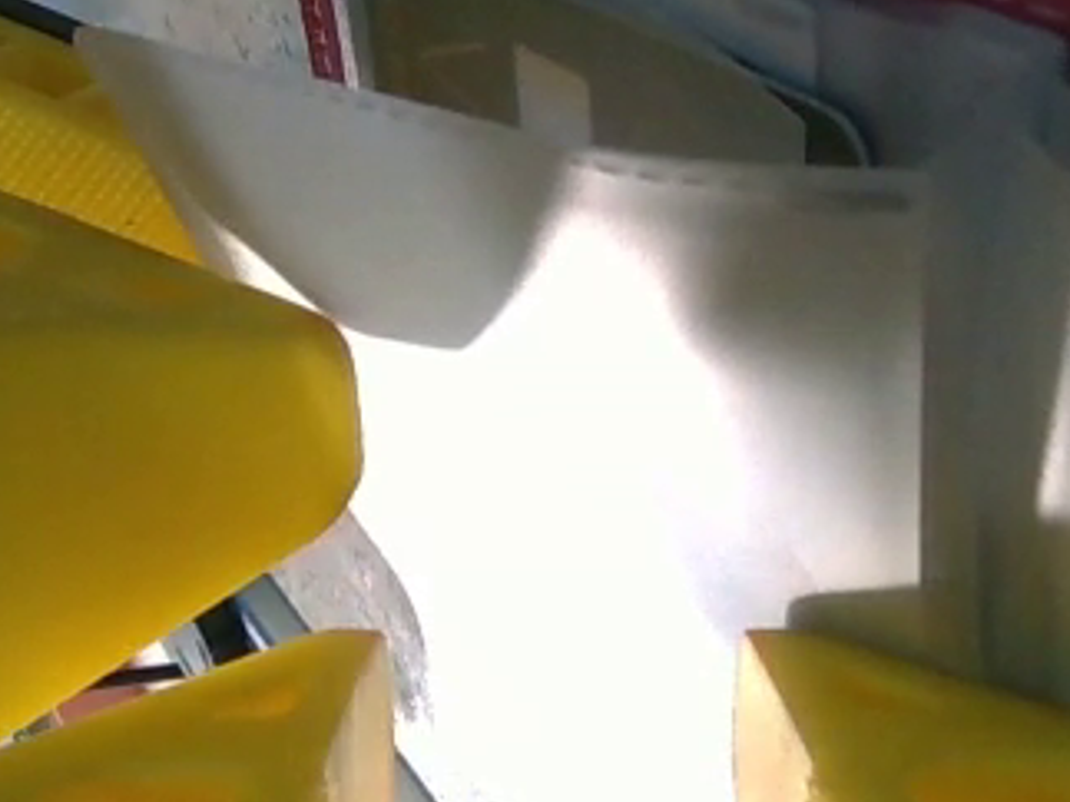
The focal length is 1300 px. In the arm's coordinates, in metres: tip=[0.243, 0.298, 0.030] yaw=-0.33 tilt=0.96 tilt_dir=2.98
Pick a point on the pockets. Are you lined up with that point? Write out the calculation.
Pockets: pixel (607, 396)
Going straight down, the gripper lands at: (698, 610)
Error right in the picture ~ -0.009 m
Error up in the picture ~ 0.016 m
Picture right, in the arm's axes = (cos(yaw), sin(yaw)) = (cos(-0.33), sin(-0.33)) = (0.946, -0.324)
Picture up, in the arm's axes = (-sin(yaw), cos(yaw)) = (0.324, 0.946)
Move = error right * picture right + error up * picture up = -0.009 * (0.946, -0.324) + 0.016 * (0.324, 0.946) = (-0.003, 0.018) m
Goal = tip + move = (0.243, 0.298) + (-0.003, 0.018) = (0.240, 0.316) m
Distance to move = sqrt((-0.003)**2 + 0.018**2) = 0.018 m
Lined up (within 0.02 m)? 0.018 < 0.02, so yes
